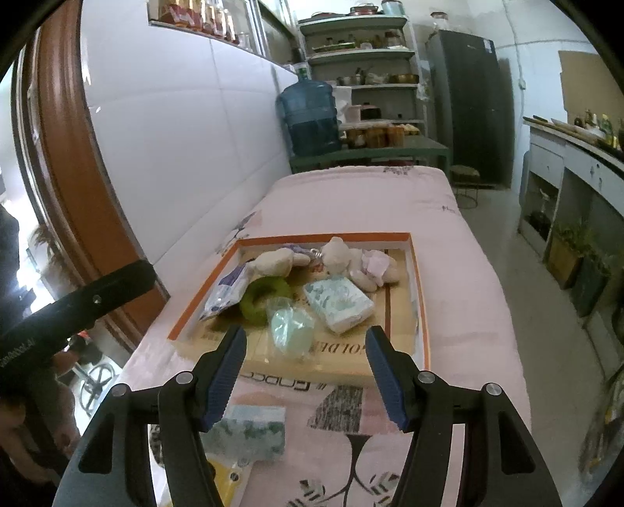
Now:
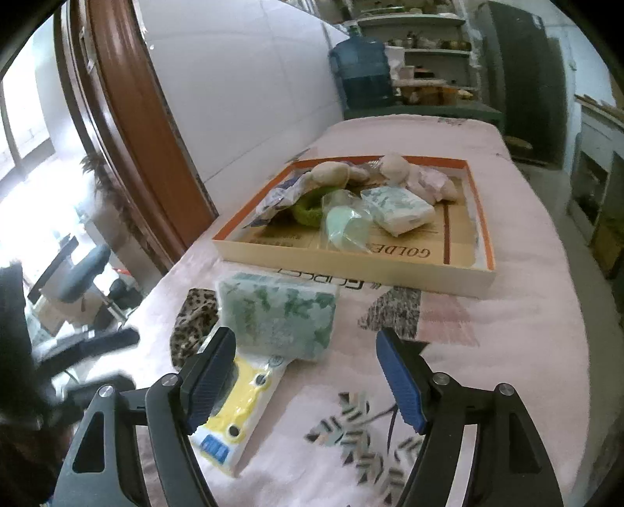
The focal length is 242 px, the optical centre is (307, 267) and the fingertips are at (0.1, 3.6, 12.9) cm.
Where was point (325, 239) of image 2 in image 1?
[272, 344]
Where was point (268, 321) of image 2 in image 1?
[232, 442]
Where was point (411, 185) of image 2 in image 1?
[353, 274]
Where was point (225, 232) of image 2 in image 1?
[177, 331]
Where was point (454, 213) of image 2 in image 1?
[395, 298]
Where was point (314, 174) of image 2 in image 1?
[257, 265]
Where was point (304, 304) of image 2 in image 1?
[259, 431]
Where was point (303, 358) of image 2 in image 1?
[265, 460]
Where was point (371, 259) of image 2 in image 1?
[314, 370]
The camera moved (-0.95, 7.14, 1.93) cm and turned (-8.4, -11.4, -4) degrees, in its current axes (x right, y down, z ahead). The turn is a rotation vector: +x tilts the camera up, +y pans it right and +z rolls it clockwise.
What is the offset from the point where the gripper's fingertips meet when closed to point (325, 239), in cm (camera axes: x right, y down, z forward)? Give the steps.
Match in image 1: (272, 344)
Lens distortion: small
With the camera's turn undone = (272, 344) rotated by (8.4, 11.4, 4) degrees = (317, 305)
Disparity in y = 305 - 239 = 66 px
Pixels from centre = 305 - 267 = 38 px
Depth = (focal length * move down - pixels from centre * move ahead) / disparity = (242 * 7.14 - 38 * 1.93) / 66 = (1727.88 - 73.34) / 66 = 1654.54 / 66 = 25.1 cm
Right of the camera = (x - centre x) * depth / focal length = (325 - 307) * 25.1 / 242 = 1.9 cm
Down from the camera = (y - centre y) * depth / focal length = (239 - 267) * 25.1 / 242 = -2.9 cm
From the fingertips = (right, down, depth) - fingertips = (1.9, -2.9, 25.1) - (0.1, 3.6, 12.9) = (1.8, -6.5, 12.2) cm
Between the fingers? no
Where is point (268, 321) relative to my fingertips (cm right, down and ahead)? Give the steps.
Match in image 1: (232, 442)
Lens distortion: too large to triangulate
Depth: about 14.6 cm
Right of the camera = (x - centre x) * depth / focal length = (268 - 307) * 14.6 / 242 = -2.4 cm
Down from the camera = (y - centre y) * depth / focal length = (321 - 267) * 14.6 / 242 = 3.3 cm
From the fingertips = (right, down, depth) - fingertips = (-2.4, 3.3, 14.6) - (0.1, 3.6, 12.9) = (-2.5, -0.3, 1.7) cm
Between the fingers? no
